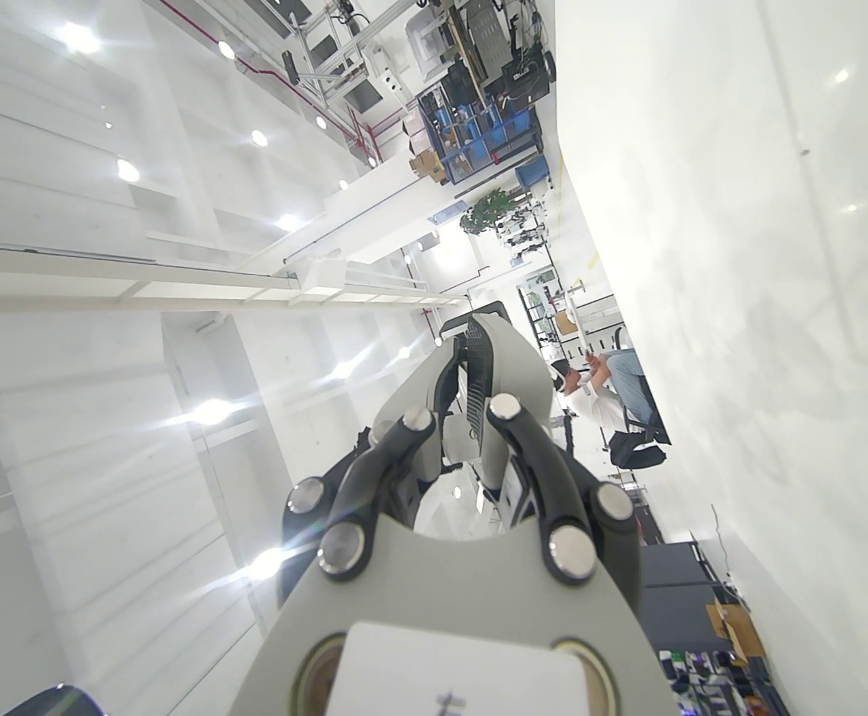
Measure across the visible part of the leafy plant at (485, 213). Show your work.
True size ≈ 100.4 cm
Edges: (466, 232), (506, 194)
Size in the image = sqrt((506 - 466)^2 + (232 - 194)^2) = 55 px
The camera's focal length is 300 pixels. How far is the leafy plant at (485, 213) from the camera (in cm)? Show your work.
Depth = focal length * true size / size in the image = 300 * 100.4 / 55 = 547.6 cm
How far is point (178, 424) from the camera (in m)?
3.54
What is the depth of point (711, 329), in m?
0.22
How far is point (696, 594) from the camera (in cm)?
349.6
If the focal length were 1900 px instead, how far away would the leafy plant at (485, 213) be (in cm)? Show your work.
Depth = focal length * true size / size in the image = 1900 * 100.4 / 55 = 3468.4 cm
